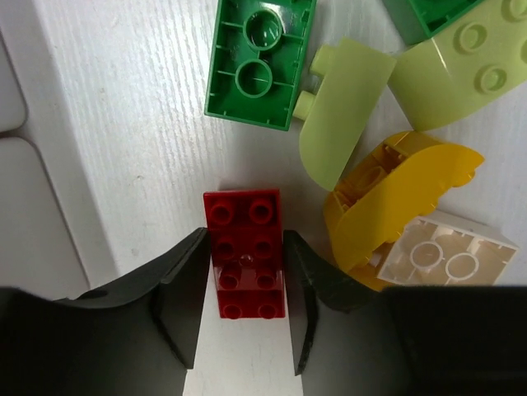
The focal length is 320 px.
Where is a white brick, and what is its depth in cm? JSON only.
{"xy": [440, 262], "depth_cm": 13.2}
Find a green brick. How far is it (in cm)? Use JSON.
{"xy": [259, 63], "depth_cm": 11.0}
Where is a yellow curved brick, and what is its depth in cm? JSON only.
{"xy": [395, 198], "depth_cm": 11.5}
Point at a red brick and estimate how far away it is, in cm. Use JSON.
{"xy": [245, 210], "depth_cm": 13.9}
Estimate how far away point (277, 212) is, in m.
0.138
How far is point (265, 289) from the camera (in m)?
0.148
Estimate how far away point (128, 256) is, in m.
0.168
